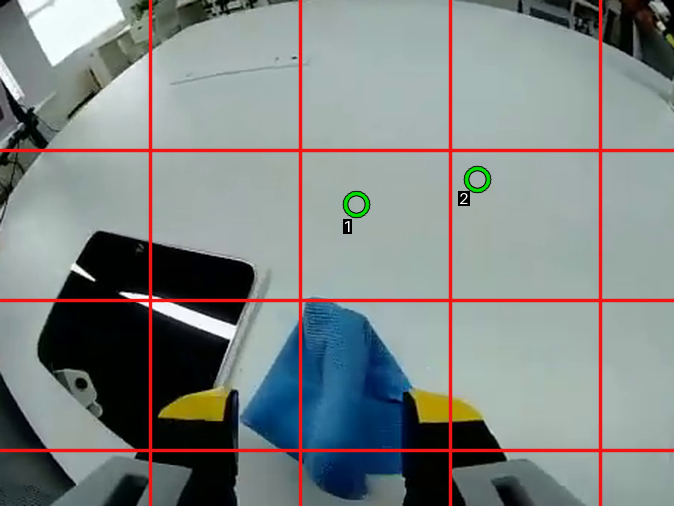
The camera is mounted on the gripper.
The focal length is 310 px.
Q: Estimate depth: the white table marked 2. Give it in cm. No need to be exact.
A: 24
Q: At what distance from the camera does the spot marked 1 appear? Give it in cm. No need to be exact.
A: 24
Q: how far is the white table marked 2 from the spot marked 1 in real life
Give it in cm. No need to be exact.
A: 11
